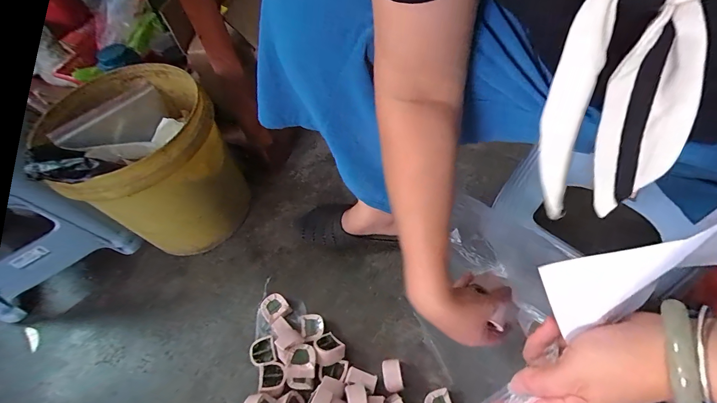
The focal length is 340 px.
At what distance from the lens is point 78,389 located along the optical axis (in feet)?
1.933

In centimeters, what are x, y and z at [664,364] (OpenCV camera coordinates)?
(19.1, 10.2, 21.2)

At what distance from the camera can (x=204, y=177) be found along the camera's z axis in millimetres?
607

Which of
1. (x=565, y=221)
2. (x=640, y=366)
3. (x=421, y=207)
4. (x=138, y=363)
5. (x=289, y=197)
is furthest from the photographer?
(x=289, y=197)

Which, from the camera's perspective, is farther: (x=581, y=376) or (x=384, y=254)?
(x=384, y=254)

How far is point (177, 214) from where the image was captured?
0.604 m

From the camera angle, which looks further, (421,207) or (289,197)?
(289,197)

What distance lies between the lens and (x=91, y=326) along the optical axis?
661 millimetres

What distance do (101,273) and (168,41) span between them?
0.652 meters

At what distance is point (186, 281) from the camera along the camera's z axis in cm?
70.2

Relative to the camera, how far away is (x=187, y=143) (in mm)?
535

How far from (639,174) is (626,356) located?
0.405 ft

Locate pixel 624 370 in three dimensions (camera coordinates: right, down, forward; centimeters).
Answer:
(17.4, 11.1, 22.2)

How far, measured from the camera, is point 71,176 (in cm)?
47.9

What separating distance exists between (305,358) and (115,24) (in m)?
0.980

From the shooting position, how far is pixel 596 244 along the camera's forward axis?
0.692 m

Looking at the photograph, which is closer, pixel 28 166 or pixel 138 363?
pixel 28 166

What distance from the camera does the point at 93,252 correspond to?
683 millimetres

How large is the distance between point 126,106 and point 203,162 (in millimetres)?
183

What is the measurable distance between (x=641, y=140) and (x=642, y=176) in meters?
0.027

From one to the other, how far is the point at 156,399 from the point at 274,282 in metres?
0.265

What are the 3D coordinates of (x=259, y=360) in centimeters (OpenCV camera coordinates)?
(-16.7, 26.9, 57.6)

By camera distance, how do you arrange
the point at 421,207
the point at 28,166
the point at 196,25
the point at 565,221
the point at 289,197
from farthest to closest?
the point at 289,197, the point at 565,221, the point at 196,25, the point at 28,166, the point at 421,207
